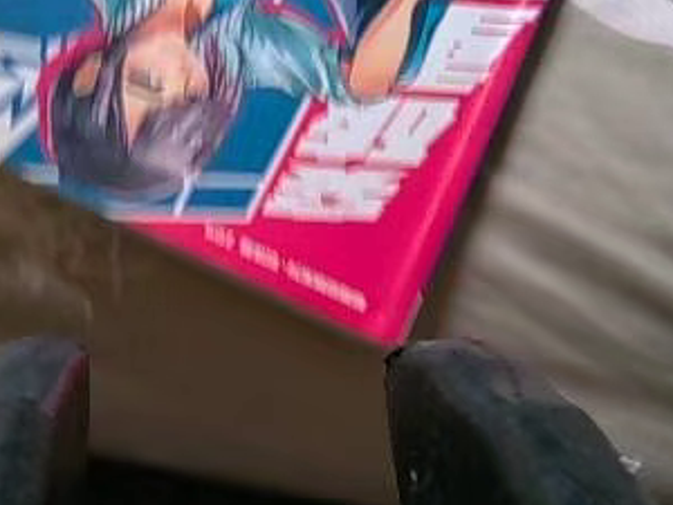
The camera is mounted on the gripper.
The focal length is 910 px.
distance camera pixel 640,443 Roughly 26 cm.
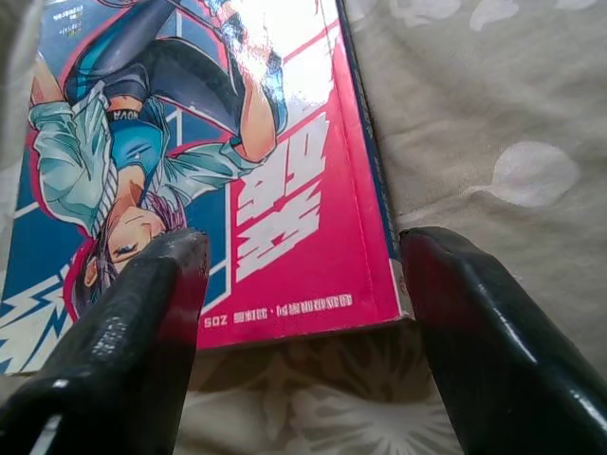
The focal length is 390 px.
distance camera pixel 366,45 Roughly 14 cm.
